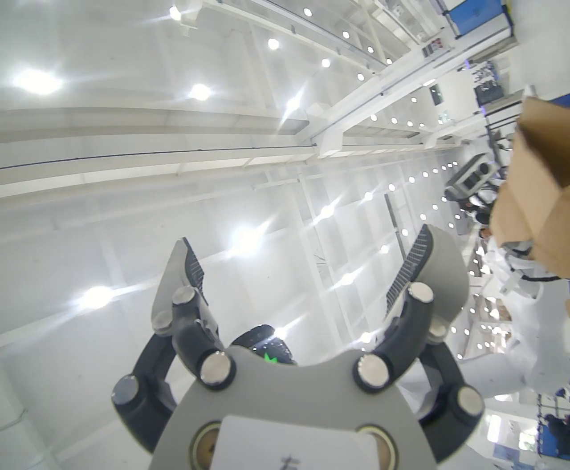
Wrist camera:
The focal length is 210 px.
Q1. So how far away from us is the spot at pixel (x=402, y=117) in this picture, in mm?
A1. around 6523 millimeters

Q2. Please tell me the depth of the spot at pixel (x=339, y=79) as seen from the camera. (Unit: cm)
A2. around 512.9 centimeters

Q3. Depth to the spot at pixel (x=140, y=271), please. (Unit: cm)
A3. around 293.9 centimeters

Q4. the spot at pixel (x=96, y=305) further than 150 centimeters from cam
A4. yes

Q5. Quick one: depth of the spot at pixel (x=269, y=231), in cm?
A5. around 404.7 centimeters

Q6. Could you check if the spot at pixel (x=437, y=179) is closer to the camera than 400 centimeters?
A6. no

